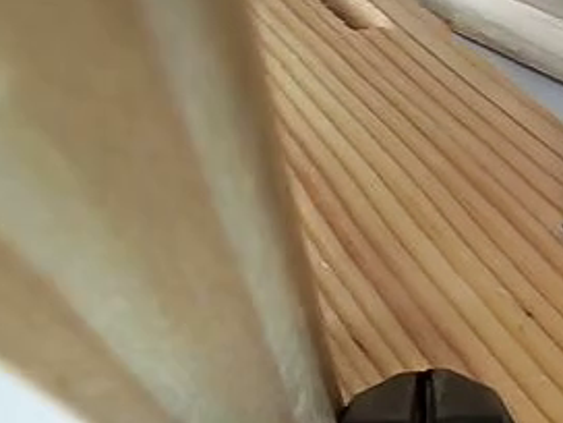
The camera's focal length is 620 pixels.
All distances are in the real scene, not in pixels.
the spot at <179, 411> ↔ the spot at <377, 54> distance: 138 mm
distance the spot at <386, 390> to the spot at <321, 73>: 119 mm
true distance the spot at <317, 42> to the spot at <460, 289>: 99 mm
